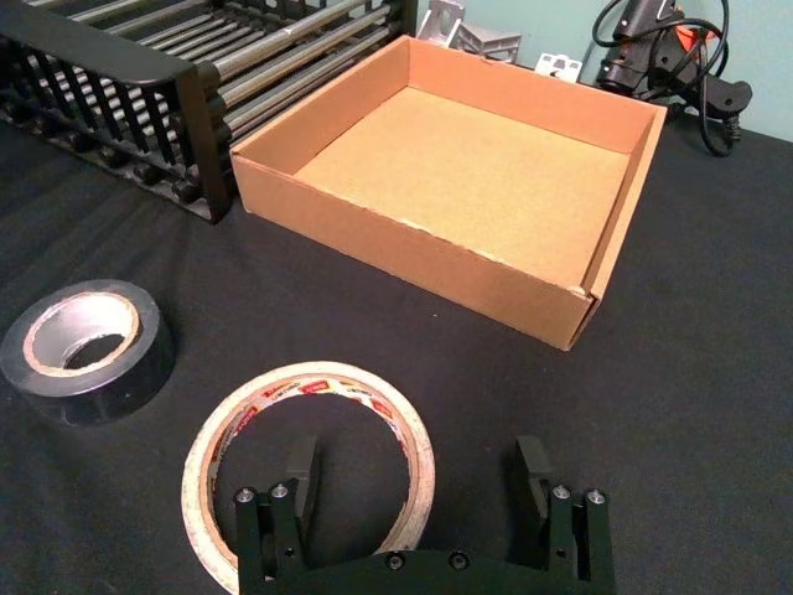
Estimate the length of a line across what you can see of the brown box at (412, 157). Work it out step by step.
Physical size ≈ 20.2 cm
Edges: (285, 112), (626, 233)
Apparent size = √((626 - 285)² + (233 - 112)²) = 362 px
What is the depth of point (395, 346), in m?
0.231
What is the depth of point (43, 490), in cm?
18.0
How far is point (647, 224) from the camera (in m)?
0.301
